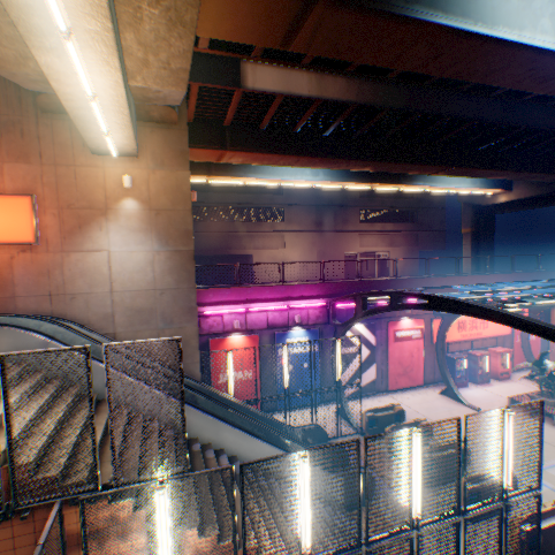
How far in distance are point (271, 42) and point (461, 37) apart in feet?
15.4

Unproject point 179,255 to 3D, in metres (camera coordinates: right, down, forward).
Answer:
(-3.78, -0.85, 14.52)

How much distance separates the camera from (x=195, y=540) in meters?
6.63

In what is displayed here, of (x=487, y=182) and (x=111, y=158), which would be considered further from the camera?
(x=487, y=182)

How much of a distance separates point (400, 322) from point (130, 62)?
19.2 meters

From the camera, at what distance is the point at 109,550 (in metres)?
5.96

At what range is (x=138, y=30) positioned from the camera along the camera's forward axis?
747 cm

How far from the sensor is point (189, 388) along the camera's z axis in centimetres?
1236

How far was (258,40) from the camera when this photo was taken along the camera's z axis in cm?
927

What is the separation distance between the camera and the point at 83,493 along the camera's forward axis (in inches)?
229

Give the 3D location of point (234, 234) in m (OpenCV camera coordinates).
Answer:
(-4.55, -4.60, 40.26)

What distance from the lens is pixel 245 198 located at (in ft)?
133

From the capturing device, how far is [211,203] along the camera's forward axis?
39.4 m

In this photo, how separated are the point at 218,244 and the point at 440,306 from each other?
101 ft

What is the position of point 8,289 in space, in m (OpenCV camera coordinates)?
(-9.09, 0.44, 12.91)

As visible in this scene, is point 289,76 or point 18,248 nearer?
point 18,248

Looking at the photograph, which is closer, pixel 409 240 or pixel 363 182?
pixel 363 182

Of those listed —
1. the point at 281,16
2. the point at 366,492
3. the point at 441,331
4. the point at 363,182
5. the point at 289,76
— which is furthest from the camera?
the point at 363,182

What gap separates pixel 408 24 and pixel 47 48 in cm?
757

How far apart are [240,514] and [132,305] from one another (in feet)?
28.7

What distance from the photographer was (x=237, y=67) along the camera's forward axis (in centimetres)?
1504

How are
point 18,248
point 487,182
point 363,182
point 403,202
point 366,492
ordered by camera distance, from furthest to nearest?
point 403,202 → point 487,182 → point 363,182 → point 18,248 → point 366,492

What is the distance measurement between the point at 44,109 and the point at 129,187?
3.53 m
